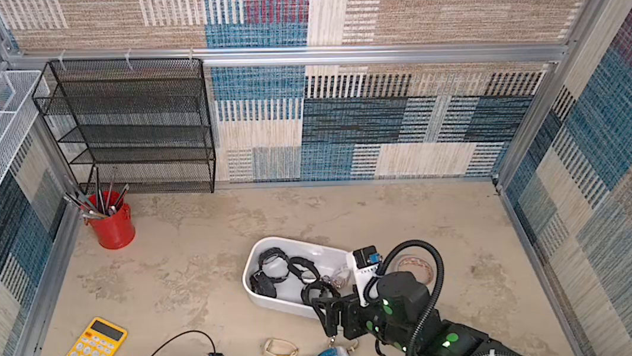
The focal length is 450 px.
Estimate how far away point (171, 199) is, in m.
1.207
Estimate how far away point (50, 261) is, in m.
1.145
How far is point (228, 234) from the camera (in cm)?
113.9
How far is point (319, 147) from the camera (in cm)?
119.0
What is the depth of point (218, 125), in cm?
112.5
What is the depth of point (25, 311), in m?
1.040
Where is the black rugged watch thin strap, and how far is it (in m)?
(274, 263), 1.069 m
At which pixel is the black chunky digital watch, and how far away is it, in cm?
(261, 284), 96.2 cm
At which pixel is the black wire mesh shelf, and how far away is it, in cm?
(136, 124), 112.1 cm
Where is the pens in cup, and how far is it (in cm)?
(97, 206), 106.7 cm
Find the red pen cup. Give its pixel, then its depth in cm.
(116, 231), 110.3 cm
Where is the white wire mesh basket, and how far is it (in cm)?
(10, 106), 91.6 cm
